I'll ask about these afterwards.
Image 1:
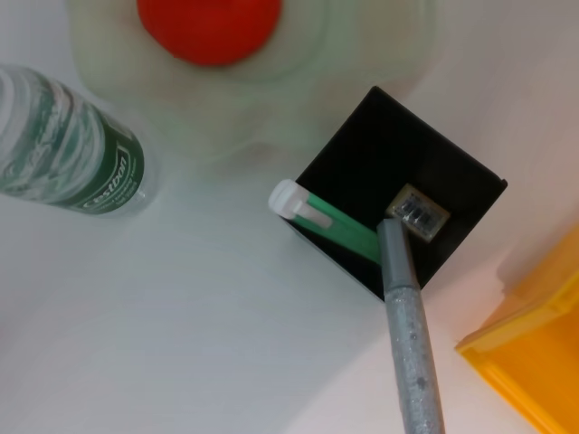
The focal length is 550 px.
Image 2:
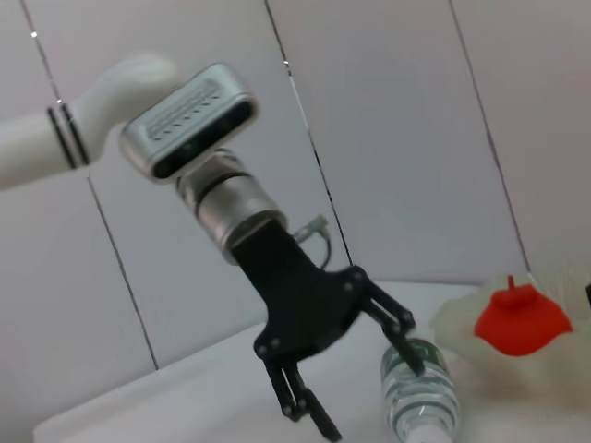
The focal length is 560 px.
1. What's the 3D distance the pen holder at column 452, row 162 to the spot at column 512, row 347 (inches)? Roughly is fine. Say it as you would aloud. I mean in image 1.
five inches
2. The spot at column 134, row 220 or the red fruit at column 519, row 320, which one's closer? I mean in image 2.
the red fruit at column 519, row 320
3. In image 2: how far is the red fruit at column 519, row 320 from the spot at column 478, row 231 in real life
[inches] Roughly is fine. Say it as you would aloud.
twelve inches
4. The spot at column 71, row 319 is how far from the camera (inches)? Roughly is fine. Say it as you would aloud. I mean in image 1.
fourteen inches
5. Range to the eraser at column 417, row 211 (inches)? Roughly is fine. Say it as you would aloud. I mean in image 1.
thirteen inches
